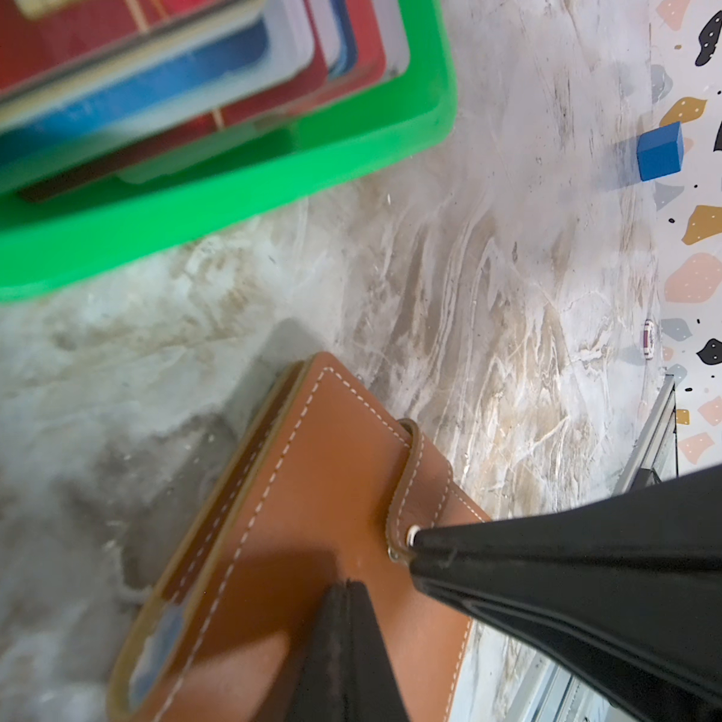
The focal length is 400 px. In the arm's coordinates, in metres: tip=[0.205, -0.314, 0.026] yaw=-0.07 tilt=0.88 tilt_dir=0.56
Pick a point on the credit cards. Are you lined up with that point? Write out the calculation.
Credit cards: at (55, 62)
Spot straight below the gripper: (291, 586)
Offset right in the image ~ -0.056 m
Offset up in the image ~ 0.087 m
Image right, in the arm's axes = (cos(yaw), sin(yaw)) = (cos(-0.07), sin(-0.07)) = (0.998, -0.070)
Image up, in the arm's axes = (-sin(yaw), cos(yaw)) = (0.070, 0.998)
Move = offset right * image right + offset up * image up = -0.056 * (0.998, -0.070) + 0.087 * (0.070, 0.998) = (-0.050, 0.091) m
Goal = tip + move = (0.205, -0.314) + (-0.050, 0.091) = (0.155, -0.223) m
Length of the move = sqrt((-0.050)**2 + 0.091**2) = 0.104 m
Lined up (within 0.02 m)? 0.104 >= 0.02, so no
